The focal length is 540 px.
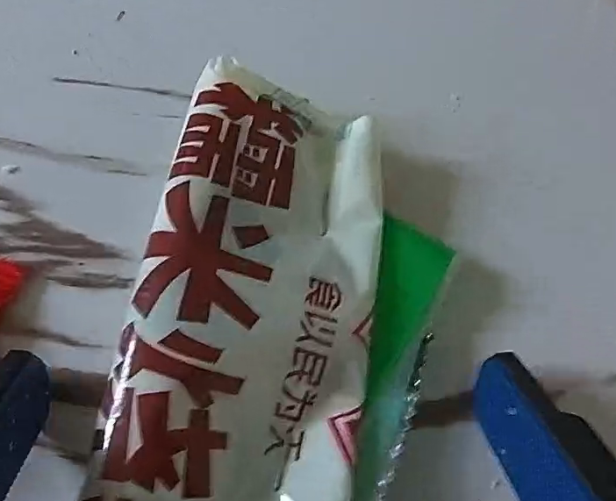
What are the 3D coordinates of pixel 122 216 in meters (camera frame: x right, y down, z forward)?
(-0.047, -0.008, 0.132)

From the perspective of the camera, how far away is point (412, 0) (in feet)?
0.612

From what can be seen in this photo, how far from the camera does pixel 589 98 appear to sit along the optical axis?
0.168m

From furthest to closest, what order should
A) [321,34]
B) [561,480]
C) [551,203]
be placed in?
1. [321,34]
2. [551,203]
3. [561,480]

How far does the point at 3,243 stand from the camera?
12.5 cm

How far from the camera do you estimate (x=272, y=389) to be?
0.100 m

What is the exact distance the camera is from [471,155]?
0.150m

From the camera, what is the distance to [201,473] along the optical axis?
87 millimetres

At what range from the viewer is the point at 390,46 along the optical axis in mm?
171

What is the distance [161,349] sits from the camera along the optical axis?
9.3cm

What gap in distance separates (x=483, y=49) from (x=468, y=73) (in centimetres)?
1.6

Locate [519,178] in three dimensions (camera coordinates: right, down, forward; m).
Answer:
(0.062, -0.020, 0.147)

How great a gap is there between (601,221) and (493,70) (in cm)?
6.4

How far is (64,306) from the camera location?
4.67 inches

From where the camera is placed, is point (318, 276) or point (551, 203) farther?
point (551, 203)

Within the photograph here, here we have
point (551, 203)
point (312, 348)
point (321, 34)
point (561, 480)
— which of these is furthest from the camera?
point (321, 34)

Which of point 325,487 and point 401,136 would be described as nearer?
point 325,487

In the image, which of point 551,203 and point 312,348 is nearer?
point 312,348

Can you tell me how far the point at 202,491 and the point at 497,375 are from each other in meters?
0.062

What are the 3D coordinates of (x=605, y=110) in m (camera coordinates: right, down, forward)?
(0.106, -0.047, 0.166)

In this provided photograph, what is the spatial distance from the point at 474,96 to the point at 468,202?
42 mm

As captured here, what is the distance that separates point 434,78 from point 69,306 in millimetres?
128
